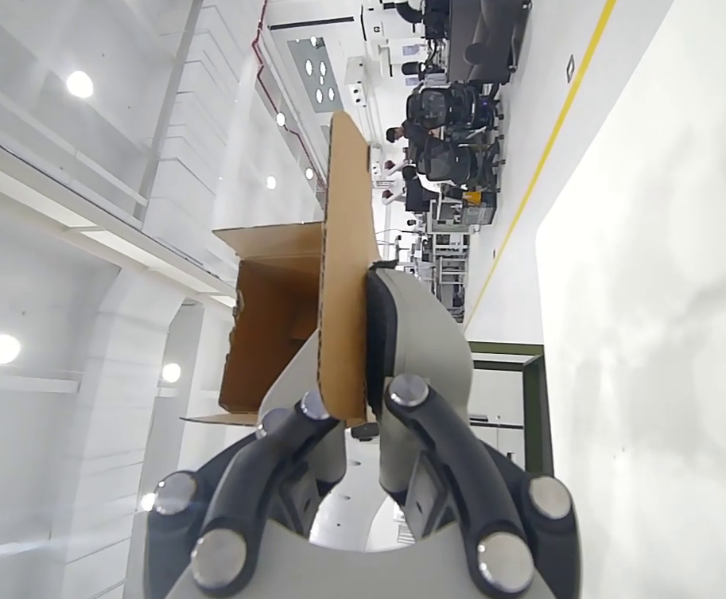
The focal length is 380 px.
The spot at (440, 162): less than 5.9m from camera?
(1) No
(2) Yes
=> (2)
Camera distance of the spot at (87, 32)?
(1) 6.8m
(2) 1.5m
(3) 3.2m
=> (3)
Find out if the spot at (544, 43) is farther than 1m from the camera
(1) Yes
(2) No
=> (1)
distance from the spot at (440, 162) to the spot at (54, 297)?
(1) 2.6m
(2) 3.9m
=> (2)
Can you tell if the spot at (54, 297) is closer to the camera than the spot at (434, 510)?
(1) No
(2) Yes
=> (1)
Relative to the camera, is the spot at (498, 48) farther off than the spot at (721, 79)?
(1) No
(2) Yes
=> (2)
